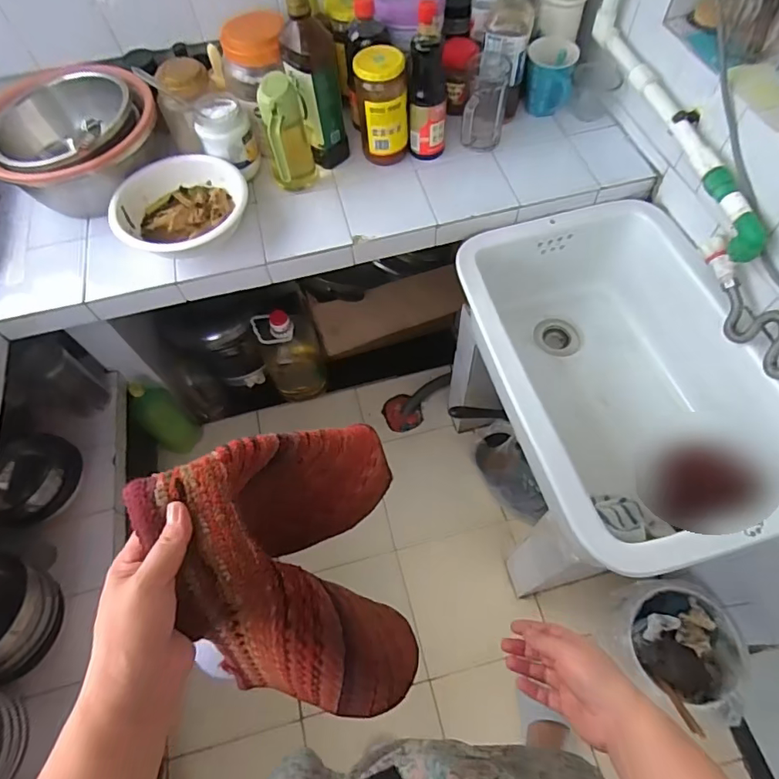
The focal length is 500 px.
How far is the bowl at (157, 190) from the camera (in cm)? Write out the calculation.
Edges: (109, 204), (247, 204)
True size ≈ 23.6 cm
Size in the image = 247 − 109 = 138 px
Distance from the camera = focal length × true size / size in the image = 500 × 23.6 / 138 = 85.5 cm
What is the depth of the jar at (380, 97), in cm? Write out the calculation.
Edges: (378, 44), (385, 165)
True size ≈ 21.3 cm
Size in the image = √((385 − 378)² + (165 − 44)²) = 121 px
Distance from the camera = focal length × true size / size in the image = 500 × 21.3 / 121 = 88.0 cm
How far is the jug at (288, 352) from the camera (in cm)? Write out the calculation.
Edges: (270, 314), (301, 401)
True size ≈ 25.1 cm
Size in the image = √((301 − 270)² + (401 − 314)²) = 92 px
Distance from the camera = focal length × true size / size in the image = 500 × 25.1 / 92 = 136.4 cm
